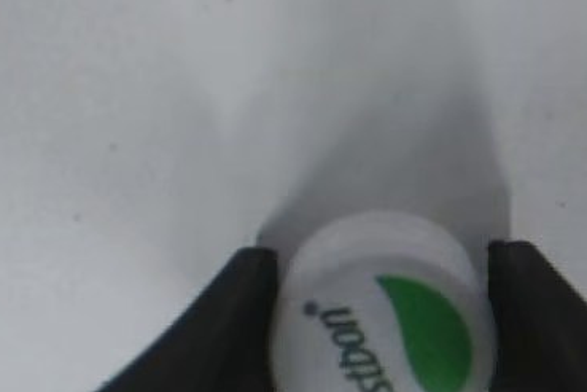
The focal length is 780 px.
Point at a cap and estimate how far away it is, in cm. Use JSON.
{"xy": [382, 329], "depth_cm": 10.4}
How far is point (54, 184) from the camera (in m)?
0.110
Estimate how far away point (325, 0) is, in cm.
10.2
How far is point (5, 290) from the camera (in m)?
0.115
